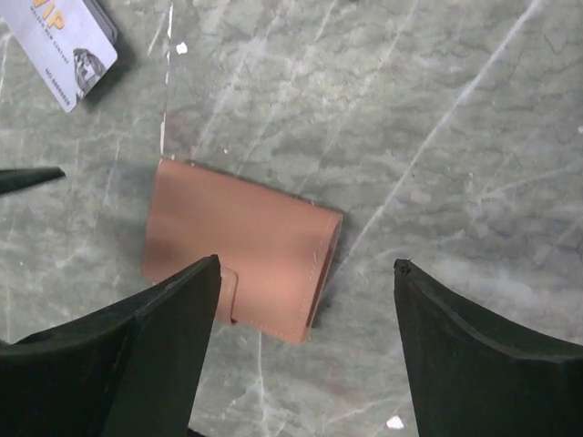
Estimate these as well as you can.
(1) Which direction, right or left, would the silver-grey credit card at pixel (61,35) travel in this view if relocated farther from the gripper on the same side?
Solution: Left
(2) If grasping right here misses the silver-grey credit card at pixel (61,35), was the gripper too far to the left or right in the camera view?
Solution: Right
